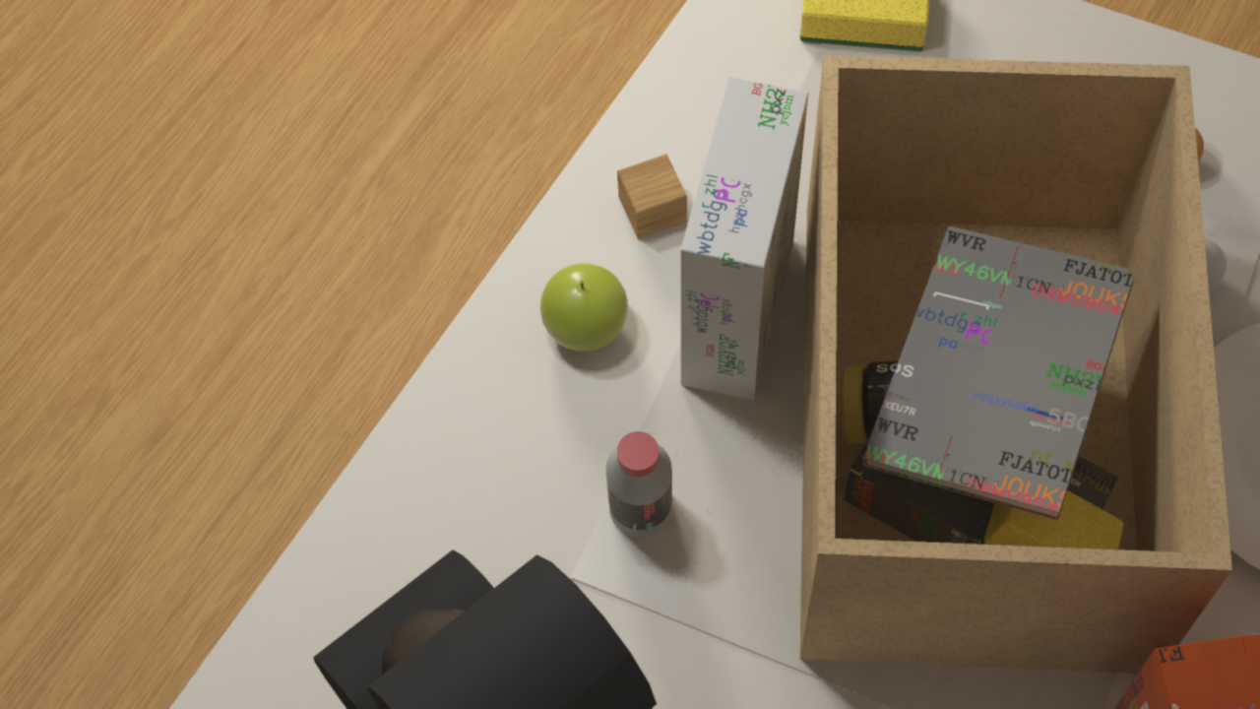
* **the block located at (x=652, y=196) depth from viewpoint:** 5 ft
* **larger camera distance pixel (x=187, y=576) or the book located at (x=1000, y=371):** Pixel (x=187, y=576)
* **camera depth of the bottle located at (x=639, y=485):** 5 ft
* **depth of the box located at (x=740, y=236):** 5 ft
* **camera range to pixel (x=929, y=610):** 4 ft
